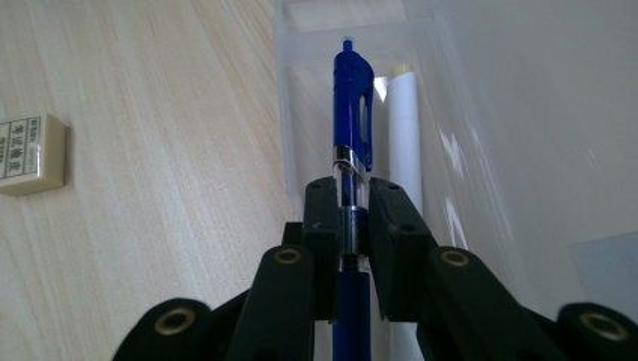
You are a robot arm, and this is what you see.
what is distance of the point at 289,179 to the camera
Answer in millimetres. Number only. Answer: 143
Is the point at 122,182 farther from the camera than the point at 533,297, or is it the other way around? Answer: point at 122,182
From the point at 289,179, how far is the point at 334,84 (millimetres)? Number only. Answer: 50
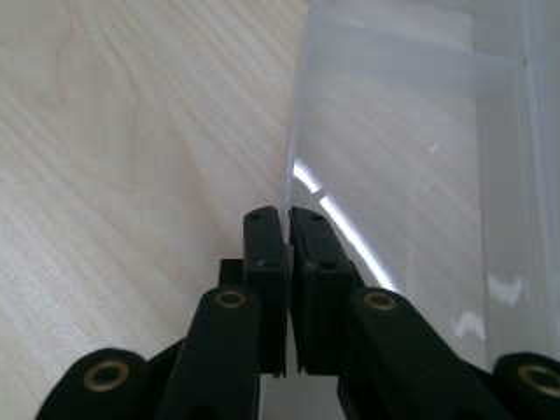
what is distance of the point at 356,133 to the camera
Answer in millimetres. Number only. Answer: 136
From the point at 181,315, how far is the point at 175,245 (millimetres)? Number only. Answer: 21
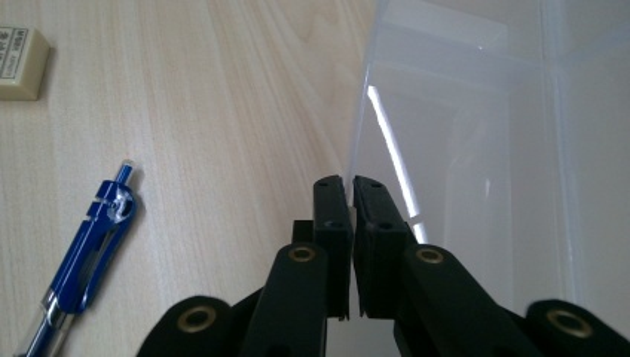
what is distance of the point at 442,61 to the camera
Answer in millimetres. Number only. Answer: 126
From the point at 529,265, how far is the point at 461,320 (millimetres)? Number only. Answer: 84
